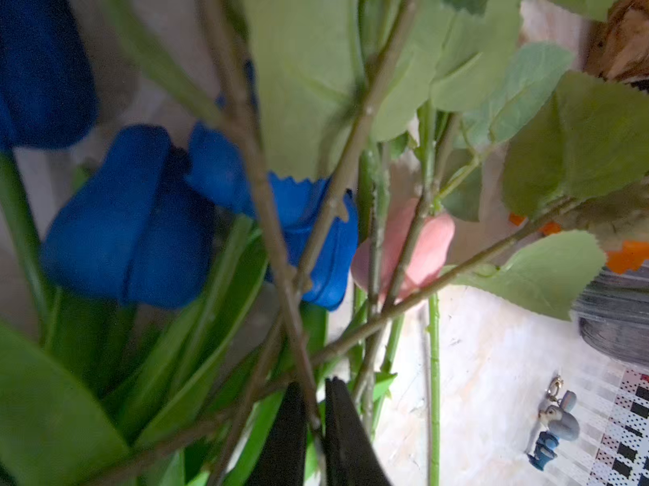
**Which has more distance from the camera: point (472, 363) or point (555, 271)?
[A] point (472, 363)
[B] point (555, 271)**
[A] point (472, 363)

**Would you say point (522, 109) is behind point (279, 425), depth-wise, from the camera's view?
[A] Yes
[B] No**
[A] Yes

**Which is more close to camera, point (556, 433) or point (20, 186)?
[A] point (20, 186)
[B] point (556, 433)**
[A] point (20, 186)

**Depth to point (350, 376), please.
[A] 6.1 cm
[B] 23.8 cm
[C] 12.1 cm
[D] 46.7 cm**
[C] 12.1 cm

